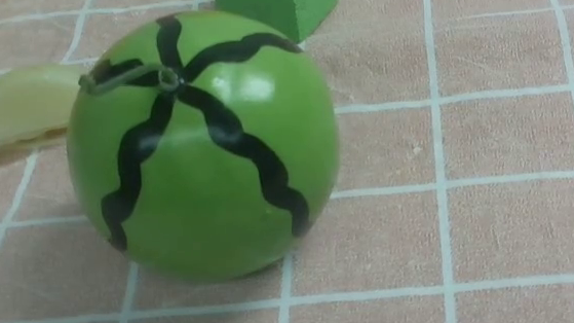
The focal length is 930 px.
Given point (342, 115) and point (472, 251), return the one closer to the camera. Point (472, 251).
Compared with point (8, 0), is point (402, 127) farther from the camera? No.
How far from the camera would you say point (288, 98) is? 245 millimeters.
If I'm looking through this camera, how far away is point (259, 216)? 244 millimeters.
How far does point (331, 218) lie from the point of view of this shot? 295 millimeters.
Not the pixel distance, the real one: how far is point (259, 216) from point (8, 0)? 229 millimeters.
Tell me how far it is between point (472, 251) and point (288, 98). 76 millimeters.
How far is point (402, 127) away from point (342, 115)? 22 millimeters.
